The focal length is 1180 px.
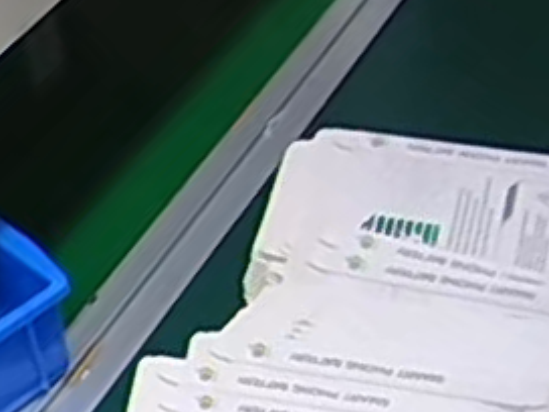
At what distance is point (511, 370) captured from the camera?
52.2 centimetres

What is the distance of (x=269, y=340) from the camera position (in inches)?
21.41

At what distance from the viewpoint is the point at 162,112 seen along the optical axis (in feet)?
3.552

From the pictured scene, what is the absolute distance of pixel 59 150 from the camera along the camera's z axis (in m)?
1.155

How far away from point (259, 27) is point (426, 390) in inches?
19.32

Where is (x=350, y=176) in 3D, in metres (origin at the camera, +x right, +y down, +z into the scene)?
(0.038, -0.015, 0.604)

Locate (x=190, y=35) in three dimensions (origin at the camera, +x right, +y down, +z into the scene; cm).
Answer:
(-7.1, -14.3, 100.0)

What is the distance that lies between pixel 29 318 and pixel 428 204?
0.203m

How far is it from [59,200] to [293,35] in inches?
14.69

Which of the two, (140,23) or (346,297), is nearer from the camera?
(346,297)

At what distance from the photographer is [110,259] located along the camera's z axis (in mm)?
1209

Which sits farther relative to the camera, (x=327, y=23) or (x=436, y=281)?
(x=327, y=23)

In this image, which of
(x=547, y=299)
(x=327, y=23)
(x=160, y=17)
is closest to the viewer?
(x=547, y=299)

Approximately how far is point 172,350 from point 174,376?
15 millimetres

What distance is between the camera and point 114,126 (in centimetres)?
111.5

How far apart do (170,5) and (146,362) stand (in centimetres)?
49.8

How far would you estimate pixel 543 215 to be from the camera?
580 millimetres

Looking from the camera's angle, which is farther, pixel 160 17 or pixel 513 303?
pixel 160 17

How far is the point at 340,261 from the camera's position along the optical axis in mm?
570

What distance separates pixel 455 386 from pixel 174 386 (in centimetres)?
12.7

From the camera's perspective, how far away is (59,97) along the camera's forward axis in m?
1.113

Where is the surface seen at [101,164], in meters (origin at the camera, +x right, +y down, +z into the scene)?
(-0.169, -0.041, 1.153)

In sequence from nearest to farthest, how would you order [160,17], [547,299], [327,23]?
[547,299], [327,23], [160,17]
